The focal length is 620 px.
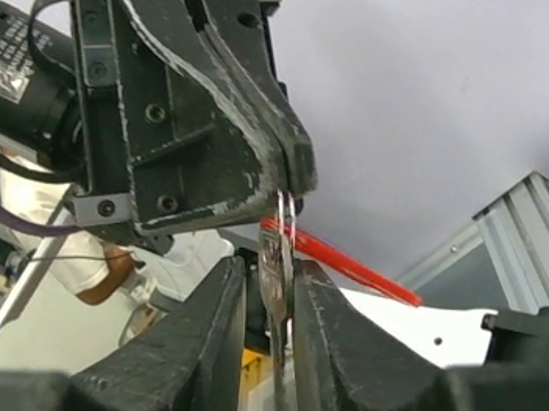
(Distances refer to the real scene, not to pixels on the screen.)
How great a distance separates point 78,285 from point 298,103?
105.0cm

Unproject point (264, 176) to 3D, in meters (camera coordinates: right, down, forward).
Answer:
(-0.002, -0.007, 0.142)

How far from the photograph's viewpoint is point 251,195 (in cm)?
15.0

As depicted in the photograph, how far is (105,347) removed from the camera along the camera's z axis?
2.679 m

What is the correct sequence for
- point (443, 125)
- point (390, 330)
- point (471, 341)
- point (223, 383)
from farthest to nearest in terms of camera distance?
1. point (443, 125)
2. point (390, 330)
3. point (471, 341)
4. point (223, 383)

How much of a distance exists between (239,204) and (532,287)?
538 millimetres

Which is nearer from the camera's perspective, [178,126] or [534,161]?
[178,126]

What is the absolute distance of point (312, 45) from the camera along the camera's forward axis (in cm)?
58.3

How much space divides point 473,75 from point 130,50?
47.5 centimetres

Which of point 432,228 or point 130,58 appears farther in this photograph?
point 432,228

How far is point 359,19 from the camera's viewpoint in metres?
0.564

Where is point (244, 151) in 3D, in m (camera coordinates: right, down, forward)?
(-0.008, -0.014, 0.155)

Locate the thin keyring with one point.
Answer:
(283, 232)

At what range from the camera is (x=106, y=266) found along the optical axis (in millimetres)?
1521

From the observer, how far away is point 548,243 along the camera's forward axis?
2.062 feet

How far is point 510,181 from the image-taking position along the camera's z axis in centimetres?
69.7

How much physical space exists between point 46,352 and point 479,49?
2.328 metres

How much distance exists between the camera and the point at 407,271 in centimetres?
79.2
